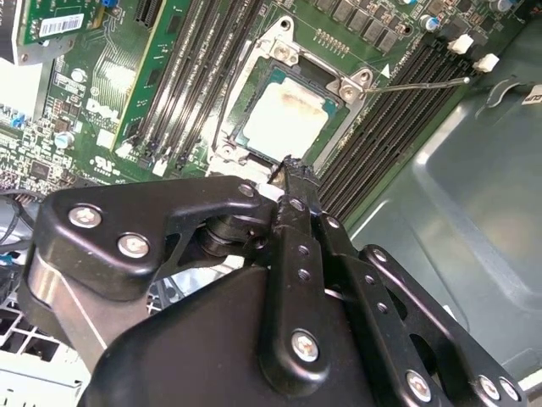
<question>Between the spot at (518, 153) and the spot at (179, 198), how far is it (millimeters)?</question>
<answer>167 millimetres</answer>
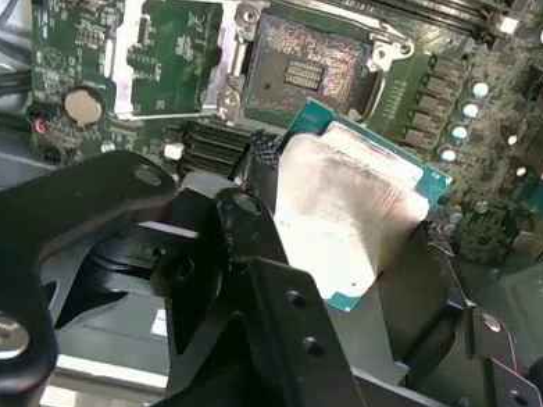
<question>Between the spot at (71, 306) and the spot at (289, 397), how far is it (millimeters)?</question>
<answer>48 millimetres</answer>
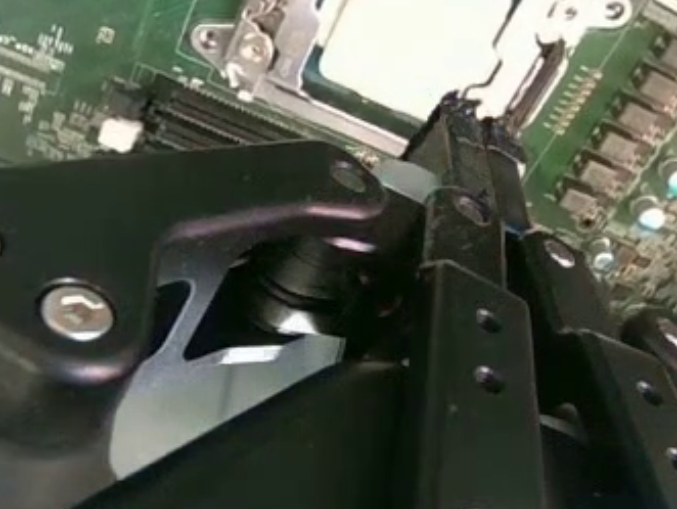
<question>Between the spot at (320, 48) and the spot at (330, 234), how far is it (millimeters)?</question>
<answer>119 millimetres</answer>
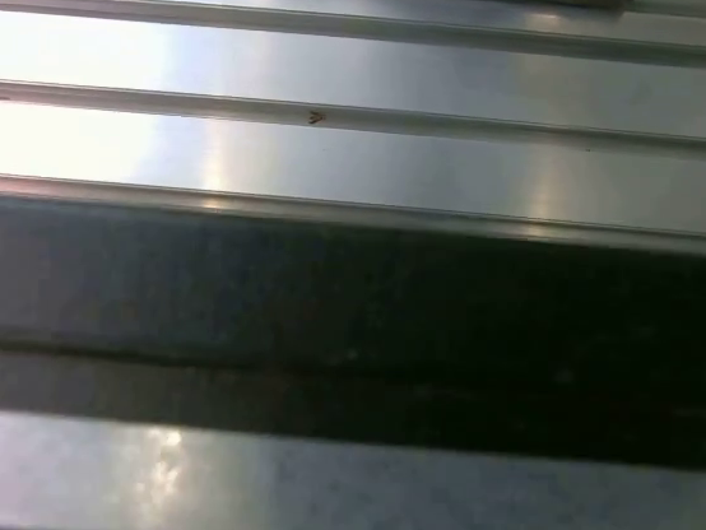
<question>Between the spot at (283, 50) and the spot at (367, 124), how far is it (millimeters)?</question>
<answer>47 millimetres</answer>
